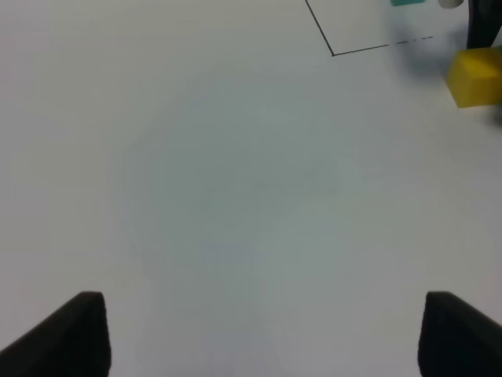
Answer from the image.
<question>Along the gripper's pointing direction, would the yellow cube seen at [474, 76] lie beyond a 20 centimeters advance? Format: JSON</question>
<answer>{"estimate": true}</answer>
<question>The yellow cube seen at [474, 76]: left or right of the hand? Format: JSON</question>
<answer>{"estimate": "right"}</answer>
